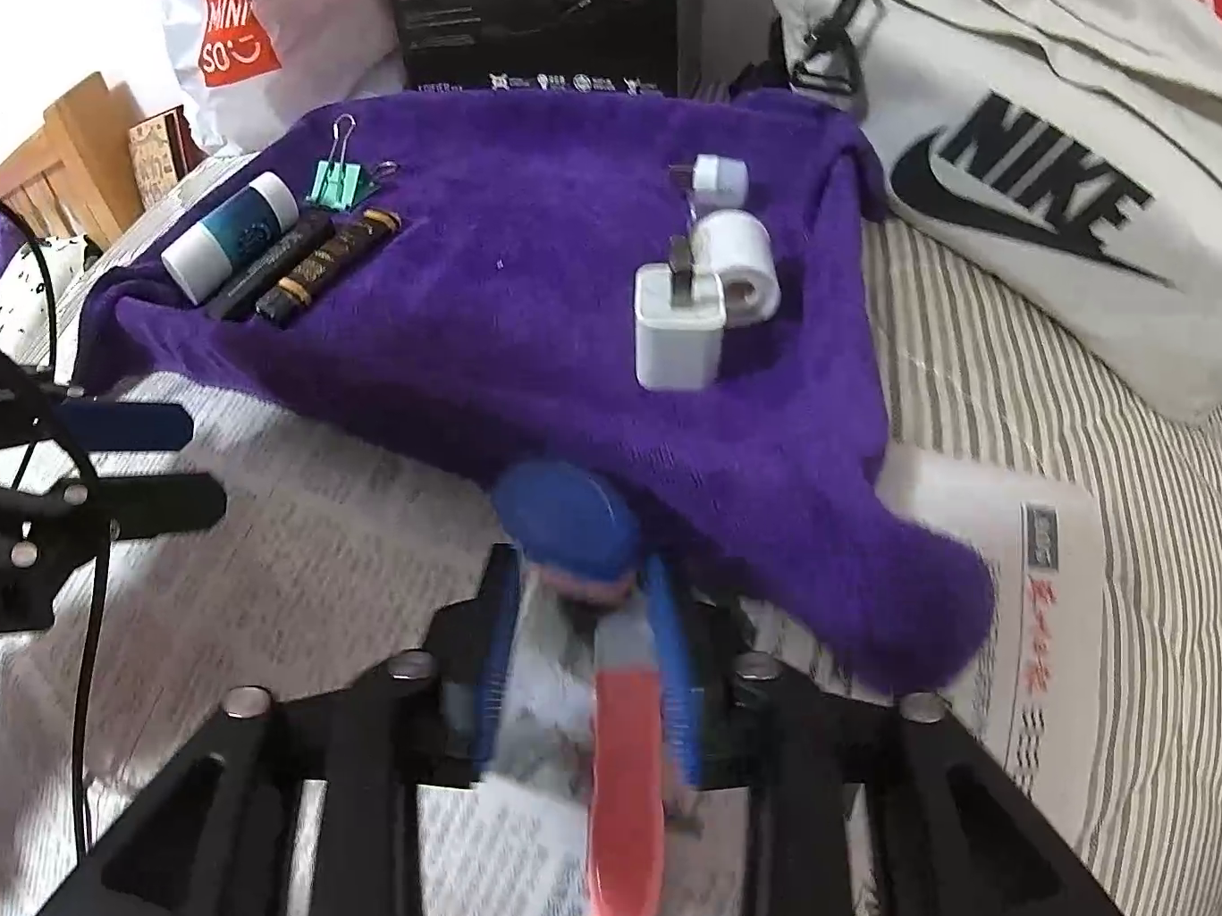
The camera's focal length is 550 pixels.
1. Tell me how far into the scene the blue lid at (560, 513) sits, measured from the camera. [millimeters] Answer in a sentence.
From the viewpoint of this photo, the blue lid at (560, 513) is 120 mm away.
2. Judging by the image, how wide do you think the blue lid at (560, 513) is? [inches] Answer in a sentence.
The blue lid at (560, 513) is roughly 0.9 in across.
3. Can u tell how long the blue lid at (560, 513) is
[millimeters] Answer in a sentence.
The longest measurement of the blue lid at (560, 513) is around 36 mm.
